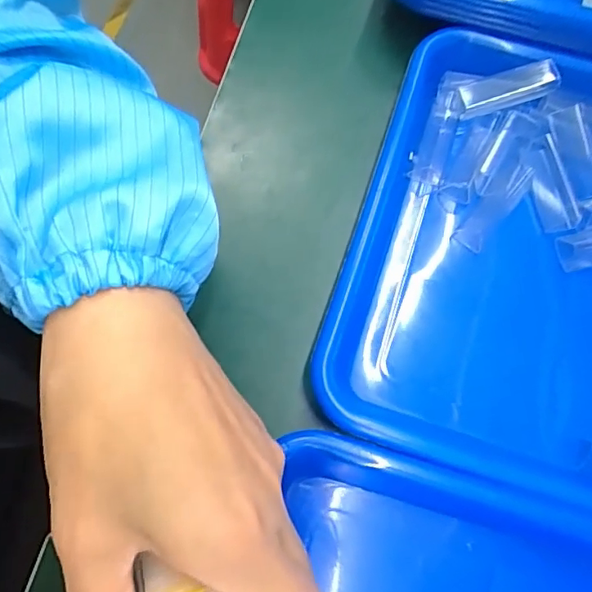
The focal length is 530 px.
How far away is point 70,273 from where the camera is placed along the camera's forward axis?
16.8 centimetres

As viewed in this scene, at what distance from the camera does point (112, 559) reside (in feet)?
0.535

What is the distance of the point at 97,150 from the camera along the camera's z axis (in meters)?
0.190

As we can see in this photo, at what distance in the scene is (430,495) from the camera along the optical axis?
0.836ft

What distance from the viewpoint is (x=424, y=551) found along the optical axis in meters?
0.257

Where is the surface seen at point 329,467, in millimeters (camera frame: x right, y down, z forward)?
(16, 82, 253)

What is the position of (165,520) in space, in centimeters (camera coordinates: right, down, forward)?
(-3.8, 6.5, 15.4)

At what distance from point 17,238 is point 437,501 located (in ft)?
0.701

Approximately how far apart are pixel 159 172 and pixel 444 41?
8.49 inches

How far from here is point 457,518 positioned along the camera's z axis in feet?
0.835

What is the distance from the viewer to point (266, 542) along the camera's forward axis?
6.45 inches

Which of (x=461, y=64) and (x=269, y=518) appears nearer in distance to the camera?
(x=269, y=518)

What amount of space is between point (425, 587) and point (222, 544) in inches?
5.85

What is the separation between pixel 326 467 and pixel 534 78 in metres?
0.245

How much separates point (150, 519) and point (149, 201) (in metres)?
0.101

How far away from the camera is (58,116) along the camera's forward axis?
0.609 feet

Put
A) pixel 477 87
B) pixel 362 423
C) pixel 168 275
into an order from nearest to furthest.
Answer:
1. pixel 168 275
2. pixel 362 423
3. pixel 477 87

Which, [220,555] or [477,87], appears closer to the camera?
[220,555]

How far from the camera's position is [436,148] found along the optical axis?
1.042ft

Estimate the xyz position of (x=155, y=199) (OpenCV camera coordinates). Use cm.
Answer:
(-4.8, -3.3, 18.1)

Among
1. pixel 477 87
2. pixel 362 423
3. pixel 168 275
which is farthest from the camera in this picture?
pixel 477 87

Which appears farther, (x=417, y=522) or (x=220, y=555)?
(x=417, y=522)

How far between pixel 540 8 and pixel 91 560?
35.5cm
